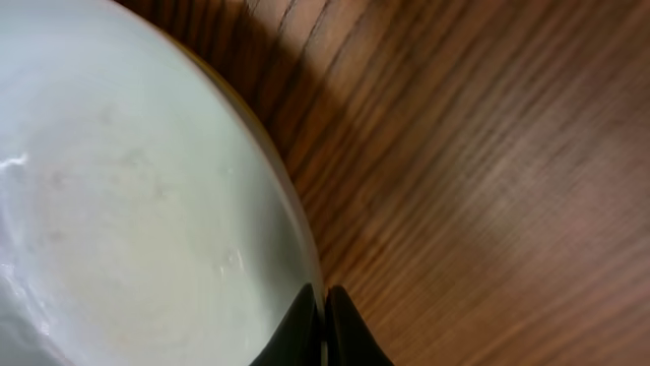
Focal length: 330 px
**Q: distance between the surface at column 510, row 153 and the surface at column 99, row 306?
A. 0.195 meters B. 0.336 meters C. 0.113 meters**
A.

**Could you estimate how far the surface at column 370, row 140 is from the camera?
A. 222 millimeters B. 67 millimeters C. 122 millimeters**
C.

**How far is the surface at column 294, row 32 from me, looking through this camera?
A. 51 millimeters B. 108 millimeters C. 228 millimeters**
B.

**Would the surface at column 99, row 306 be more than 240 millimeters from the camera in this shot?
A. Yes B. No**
B.

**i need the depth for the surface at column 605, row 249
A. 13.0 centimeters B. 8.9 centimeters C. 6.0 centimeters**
A.

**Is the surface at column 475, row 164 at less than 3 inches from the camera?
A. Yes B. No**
B.

